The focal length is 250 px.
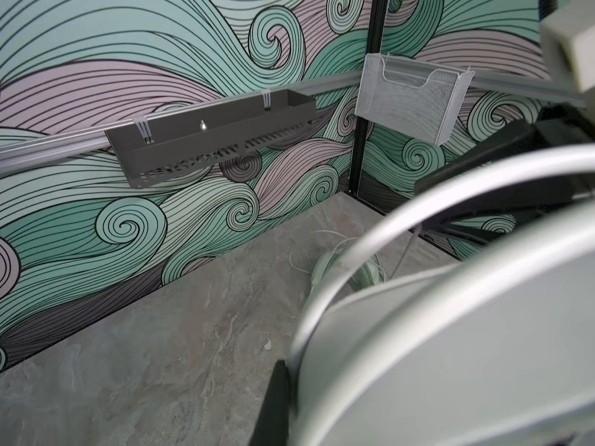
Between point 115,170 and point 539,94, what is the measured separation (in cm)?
88.3

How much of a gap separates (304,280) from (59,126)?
589 millimetres

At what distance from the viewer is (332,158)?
36.22 inches

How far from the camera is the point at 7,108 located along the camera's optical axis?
38.5cm

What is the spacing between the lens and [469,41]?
0.60 meters

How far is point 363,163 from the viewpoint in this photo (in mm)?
973

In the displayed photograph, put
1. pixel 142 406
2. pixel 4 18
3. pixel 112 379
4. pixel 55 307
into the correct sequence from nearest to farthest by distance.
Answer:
pixel 4 18
pixel 142 406
pixel 112 379
pixel 55 307

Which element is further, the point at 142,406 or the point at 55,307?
the point at 55,307

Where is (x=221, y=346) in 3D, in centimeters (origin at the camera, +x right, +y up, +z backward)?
(-17.1, -26.0, -55.1)

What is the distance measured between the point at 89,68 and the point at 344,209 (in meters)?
0.75

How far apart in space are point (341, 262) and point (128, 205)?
2.080ft

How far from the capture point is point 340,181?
3.295 feet

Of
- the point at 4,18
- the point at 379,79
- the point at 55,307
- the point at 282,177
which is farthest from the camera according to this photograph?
the point at 282,177

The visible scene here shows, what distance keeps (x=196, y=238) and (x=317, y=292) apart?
701 mm

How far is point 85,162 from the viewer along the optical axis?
48.0cm

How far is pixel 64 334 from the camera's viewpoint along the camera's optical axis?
1.931ft

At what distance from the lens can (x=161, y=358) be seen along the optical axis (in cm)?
53.6

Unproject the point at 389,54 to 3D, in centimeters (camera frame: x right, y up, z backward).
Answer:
(27.0, 46.3, -75.4)

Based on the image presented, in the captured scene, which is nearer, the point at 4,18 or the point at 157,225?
the point at 4,18

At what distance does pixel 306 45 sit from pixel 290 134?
10.31 inches

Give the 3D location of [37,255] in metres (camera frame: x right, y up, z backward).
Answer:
(-0.529, -0.061, -0.493)

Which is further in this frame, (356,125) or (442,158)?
(356,125)

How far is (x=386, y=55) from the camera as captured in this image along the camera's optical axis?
28.24 inches
